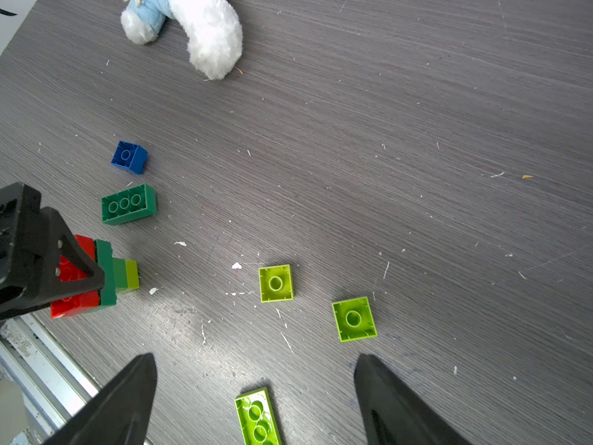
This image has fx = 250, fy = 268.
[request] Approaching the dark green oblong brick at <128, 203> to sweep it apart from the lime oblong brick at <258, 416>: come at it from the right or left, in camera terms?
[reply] Right
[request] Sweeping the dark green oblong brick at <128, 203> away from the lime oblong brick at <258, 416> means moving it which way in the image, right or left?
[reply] Left
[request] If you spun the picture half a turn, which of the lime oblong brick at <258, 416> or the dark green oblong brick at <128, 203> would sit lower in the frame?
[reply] The dark green oblong brick
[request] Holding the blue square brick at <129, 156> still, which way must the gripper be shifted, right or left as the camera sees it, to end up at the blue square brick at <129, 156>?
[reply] Left
